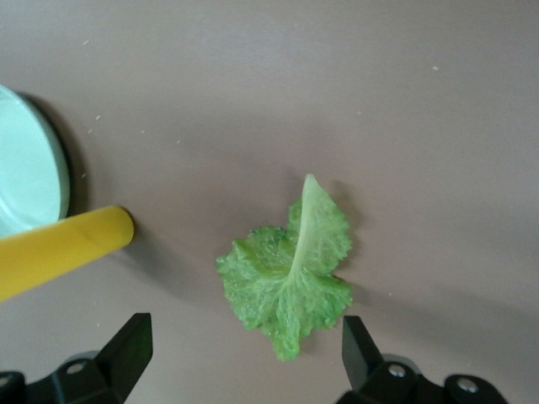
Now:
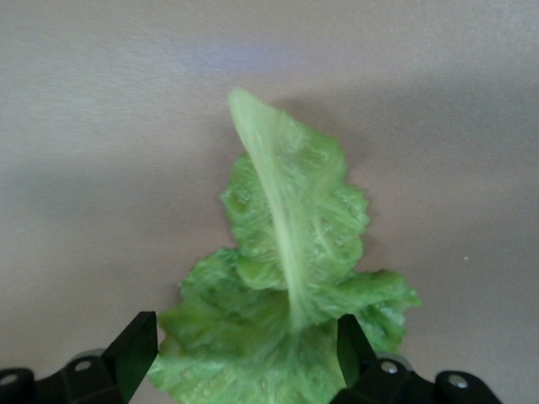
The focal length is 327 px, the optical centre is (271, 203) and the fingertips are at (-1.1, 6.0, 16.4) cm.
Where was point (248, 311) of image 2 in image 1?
[272, 262]
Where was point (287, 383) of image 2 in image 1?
[272, 304]
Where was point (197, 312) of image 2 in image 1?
[250, 248]
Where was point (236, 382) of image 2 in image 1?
[250, 289]
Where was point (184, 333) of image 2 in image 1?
[240, 253]
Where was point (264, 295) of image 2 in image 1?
[283, 259]
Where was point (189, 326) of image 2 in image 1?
[244, 252]
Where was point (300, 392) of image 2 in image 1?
[276, 311]
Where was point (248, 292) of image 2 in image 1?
[277, 254]
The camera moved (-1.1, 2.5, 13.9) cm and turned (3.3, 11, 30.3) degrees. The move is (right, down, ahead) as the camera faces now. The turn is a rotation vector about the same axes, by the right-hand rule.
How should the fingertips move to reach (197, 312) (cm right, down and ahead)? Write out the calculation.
Match in image 1: (250, 248)
Lens distortion: small
With the camera's turn undone = (250, 248) rotated by (-3.3, -11, -30.3) degrees = (220, 289)
Parallax in x = 220 - 197 = 23 px
Pixels from centre = 220 - 271 = -51 px
Depth = (focal length * move right - pixels from centre * move ahead) / parallax = (327 * (-1.1) - (-51) * 13.9) / 23 = (-359.7 - (-708.9)) / 23 = 349.2 / 23 = 15.2 cm
Right of the camera = (x - centre x) * depth / focal length = (197 - 271) * 15.2 / 327 = -3.4 cm
Down from the camera = (y - centre y) * depth / focal length = (312 - 203) * 15.2 / 327 = 5.1 cm
Offset = (right, down, depth) - fingertips = (-3.4, 5.1, 15.2) - (-1.1, 6.0, 16.4) = (-2.3, -0.9, -1.2) cm
Between the fingers? maybe
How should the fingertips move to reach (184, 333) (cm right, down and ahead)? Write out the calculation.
Match in image 1: (240, 253)
Lens distortion: small
With the camera's turn undone = (240, 253) rotated by (-3.3, -11, -30.3) degrees = (213, 299)
Parallax in y = 299 - 333 = -34 px
Pixels from centre = 299 - 203 = 96 px
Depth = (focal length * move down - pixels from centre * move ahead) / parallax = (327 * 2.5 - 96 * 13.9) / (-34) = (817.5 - 1334.4) / (-34) = -516.9 / (-34) = 15.2 cm
Right of the camera = (x - centre x) * depth / focal length = (184 - 271) * 15.2 / 327 = -4.0 cm
Down from the camera = (y - centre y) * depth / focal length = (333 - 203) * 15.2 / 327 = 6.0 cm
Offset = (right, down, depth) - fingertips = (-4.0, 6.0, 15.2) - (-1.1, 6.0, 16.4) = (-2.9, 0.0, -1.2) cm
Between the fingers? maybe
